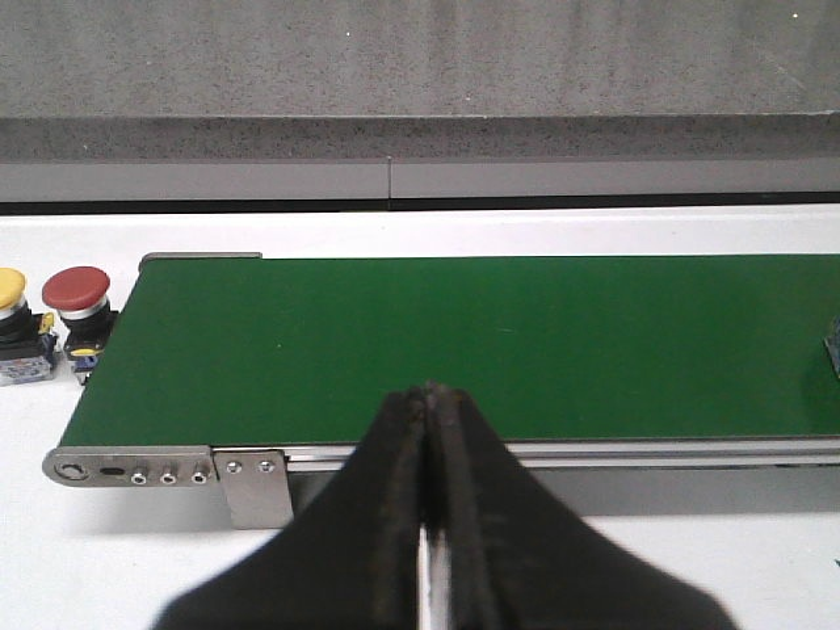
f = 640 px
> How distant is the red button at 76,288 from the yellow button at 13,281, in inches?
Roughly 1.7in.
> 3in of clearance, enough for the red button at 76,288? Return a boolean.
true
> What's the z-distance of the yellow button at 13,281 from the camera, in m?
0.400m from the camera.
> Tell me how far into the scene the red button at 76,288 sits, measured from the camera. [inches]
Looks like 15.6in.
